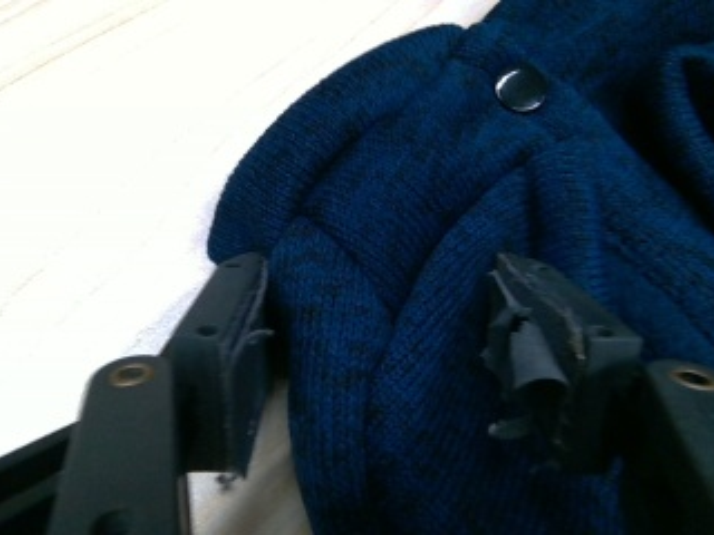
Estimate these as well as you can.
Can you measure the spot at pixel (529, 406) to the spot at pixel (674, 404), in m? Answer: About 0.020 meters, straight-line.
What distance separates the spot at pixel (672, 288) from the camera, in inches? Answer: That's 3.6 inches.
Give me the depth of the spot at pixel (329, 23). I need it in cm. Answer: The spot at pixel (329, 23) sits about 15.0 centimeters away.
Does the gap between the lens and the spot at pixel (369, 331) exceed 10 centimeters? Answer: Nope.
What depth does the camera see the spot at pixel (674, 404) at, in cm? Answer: 5.9 centimeters from the camera.
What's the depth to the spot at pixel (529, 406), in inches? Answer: I'd say 2.9 inches.
